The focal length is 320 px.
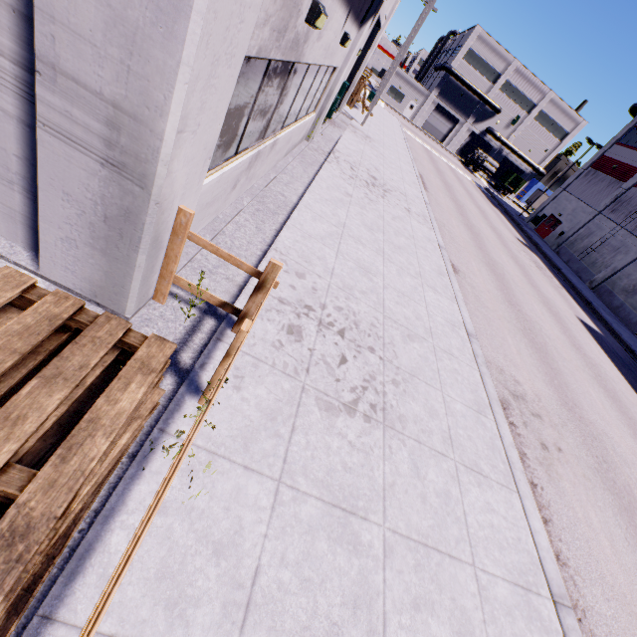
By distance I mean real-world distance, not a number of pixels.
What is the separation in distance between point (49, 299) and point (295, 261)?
4.24 metres

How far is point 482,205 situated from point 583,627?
31.9 meters

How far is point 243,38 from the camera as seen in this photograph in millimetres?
2504

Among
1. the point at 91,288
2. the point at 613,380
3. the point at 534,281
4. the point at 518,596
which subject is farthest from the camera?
the point at 534,281

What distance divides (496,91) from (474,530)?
6982 cm

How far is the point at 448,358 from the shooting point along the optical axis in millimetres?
6441

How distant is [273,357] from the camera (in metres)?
4.07

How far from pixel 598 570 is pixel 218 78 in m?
8.21

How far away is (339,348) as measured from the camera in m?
4.88

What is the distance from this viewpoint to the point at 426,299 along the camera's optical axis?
7.86 m

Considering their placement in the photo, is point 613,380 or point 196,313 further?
point 613,380

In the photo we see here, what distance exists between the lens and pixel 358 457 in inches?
147

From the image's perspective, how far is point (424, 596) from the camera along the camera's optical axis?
10.1ft

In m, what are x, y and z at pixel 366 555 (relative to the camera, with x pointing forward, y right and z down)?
(3.05, 0.46, 2.27)

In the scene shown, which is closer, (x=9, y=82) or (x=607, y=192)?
(x=9, y=82)

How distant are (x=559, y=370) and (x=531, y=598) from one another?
342 inches

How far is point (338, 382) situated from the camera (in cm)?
439

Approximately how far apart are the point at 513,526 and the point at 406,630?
2.39 metres

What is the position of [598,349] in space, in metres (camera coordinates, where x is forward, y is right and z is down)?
(15.28, 13.44, 1.50)

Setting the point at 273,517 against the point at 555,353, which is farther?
the point at 555,353

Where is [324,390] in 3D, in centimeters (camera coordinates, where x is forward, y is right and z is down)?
(416, 8, 94)

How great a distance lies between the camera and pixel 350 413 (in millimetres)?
4129

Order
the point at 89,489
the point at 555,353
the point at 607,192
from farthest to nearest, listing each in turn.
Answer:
1. the point at 607,192
2. the point at 555,353
3. the point at 89,489
